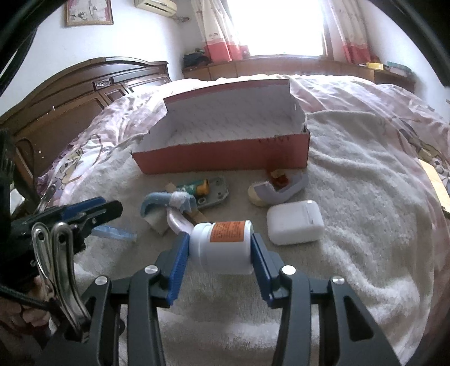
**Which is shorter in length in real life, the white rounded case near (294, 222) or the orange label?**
the orange label

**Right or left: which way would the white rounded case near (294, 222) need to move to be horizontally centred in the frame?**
left

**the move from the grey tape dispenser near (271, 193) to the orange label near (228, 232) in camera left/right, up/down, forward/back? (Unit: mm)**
left 46 mm / down 26 mm / back 53 mm

